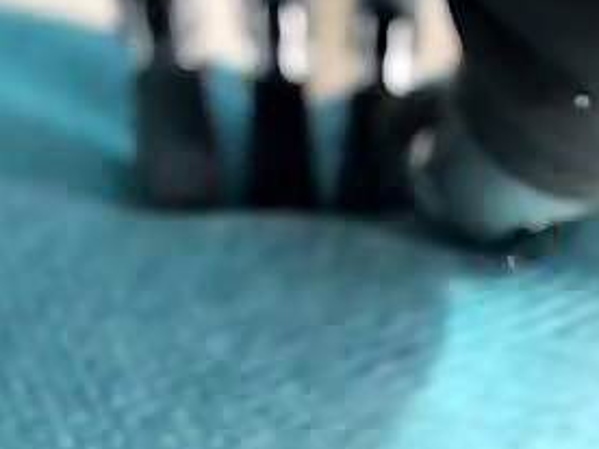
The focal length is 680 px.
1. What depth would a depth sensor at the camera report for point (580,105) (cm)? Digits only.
6.2
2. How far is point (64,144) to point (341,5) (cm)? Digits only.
5.4
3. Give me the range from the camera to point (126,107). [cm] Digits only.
12.7
